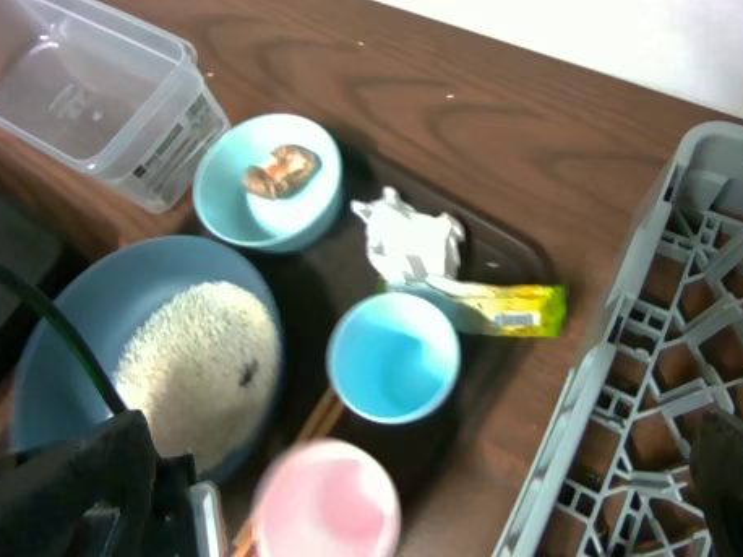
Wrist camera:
lateral correction for the small light-blue bowl at (x=265, y=224)	Left 141 mm
fingertips to the rice	369 mm
the large blue dish at (x=132, y=281) horizontal offset from tool tip	Left 238 mm
the small light-blue bowl at (x=265, y=224) depth from viewpoint	455 mm
